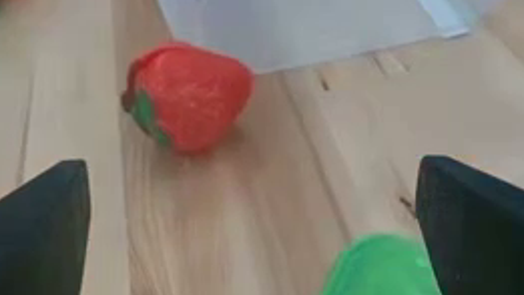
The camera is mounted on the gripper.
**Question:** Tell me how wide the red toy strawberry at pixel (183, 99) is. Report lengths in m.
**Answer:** 0.046 m.

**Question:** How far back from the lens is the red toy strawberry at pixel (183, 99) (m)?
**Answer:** 0.252 m.

